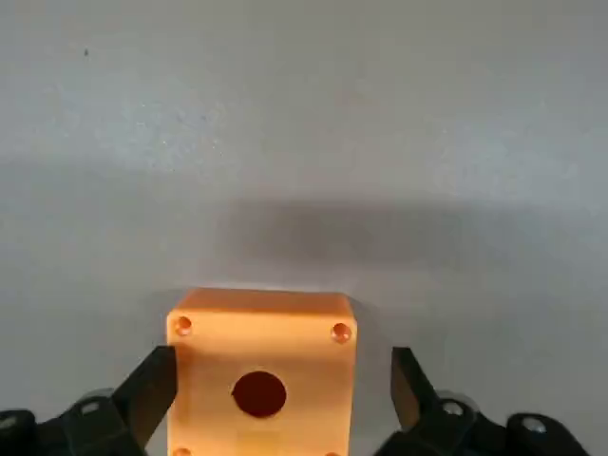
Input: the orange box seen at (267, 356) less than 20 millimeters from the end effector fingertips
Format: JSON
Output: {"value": true}
